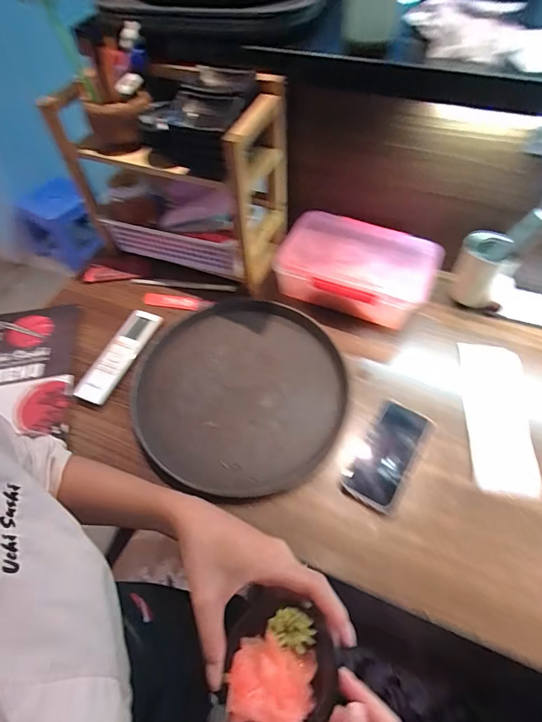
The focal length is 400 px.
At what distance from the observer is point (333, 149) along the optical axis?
71.1 cm

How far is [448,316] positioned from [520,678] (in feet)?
3.102

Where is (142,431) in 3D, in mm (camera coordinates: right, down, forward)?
(-202, 111, 620)

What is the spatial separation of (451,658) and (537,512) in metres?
0.798

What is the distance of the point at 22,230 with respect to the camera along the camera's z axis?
5.325ft

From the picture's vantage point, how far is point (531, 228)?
61.4 cm

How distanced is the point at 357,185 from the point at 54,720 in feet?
2.600

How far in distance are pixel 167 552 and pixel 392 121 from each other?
1.326 meters

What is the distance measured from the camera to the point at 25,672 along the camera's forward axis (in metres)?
0.207

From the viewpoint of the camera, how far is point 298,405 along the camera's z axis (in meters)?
0.636

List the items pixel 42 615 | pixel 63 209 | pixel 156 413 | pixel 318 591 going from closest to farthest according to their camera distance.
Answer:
1. pixel 42 615
2. pixel 318 591
3. pixel 156 413
4. pixel 63 209

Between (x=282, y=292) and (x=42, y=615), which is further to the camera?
(x=282, y=292)

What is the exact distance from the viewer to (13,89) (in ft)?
4.040

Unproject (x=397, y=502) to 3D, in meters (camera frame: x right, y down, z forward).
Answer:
(0.173, 0.194, 0.542)

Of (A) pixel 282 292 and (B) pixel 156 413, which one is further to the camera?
(A) pixel 282 292

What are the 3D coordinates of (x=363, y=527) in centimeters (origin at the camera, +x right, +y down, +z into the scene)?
(12.4, 22.4, 53.2)

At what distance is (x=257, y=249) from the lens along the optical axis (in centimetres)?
73.1

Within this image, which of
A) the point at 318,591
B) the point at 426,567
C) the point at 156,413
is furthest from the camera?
the point at 156,413

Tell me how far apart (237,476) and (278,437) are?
0.085 metres

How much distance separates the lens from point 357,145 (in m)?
0.685

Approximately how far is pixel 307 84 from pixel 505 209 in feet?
1.234

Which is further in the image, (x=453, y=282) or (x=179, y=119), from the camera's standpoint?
(x=453, y=282)

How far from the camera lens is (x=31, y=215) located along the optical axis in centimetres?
158.5
